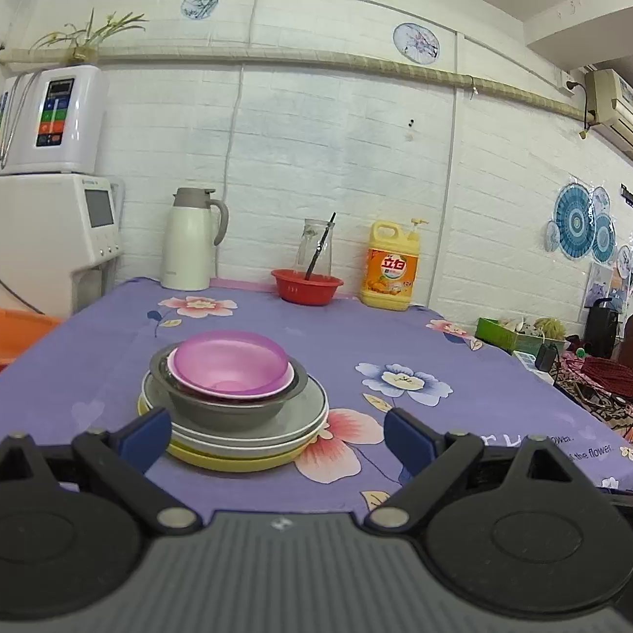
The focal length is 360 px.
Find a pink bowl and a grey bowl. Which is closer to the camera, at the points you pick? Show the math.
Pink bowl: pixel (232, 366), depth ≈ 32.0 cm
Grey bowl: pixel (224, 406), depth ≈ 26.8 cm
Depths: 26.8 < 32.0
Closer: grey bowl
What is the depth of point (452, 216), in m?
1.03
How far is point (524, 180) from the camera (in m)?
1.02
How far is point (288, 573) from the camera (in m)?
0.04
